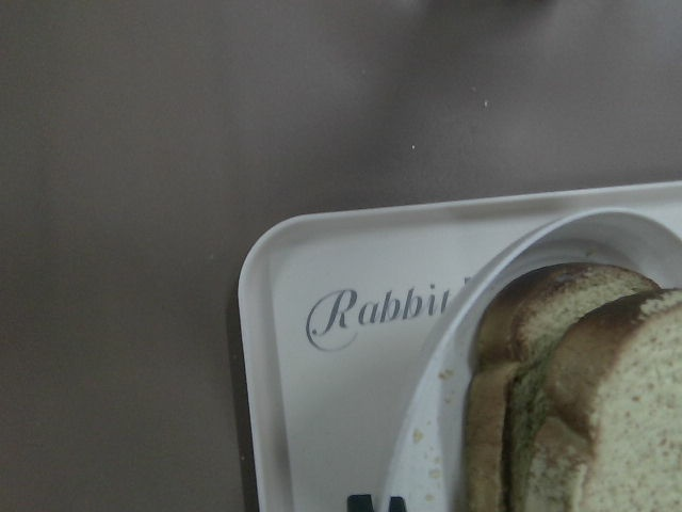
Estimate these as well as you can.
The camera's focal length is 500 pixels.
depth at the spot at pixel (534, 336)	16.6 cm
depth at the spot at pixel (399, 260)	24.6 cm
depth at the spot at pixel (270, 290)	23.1 cm
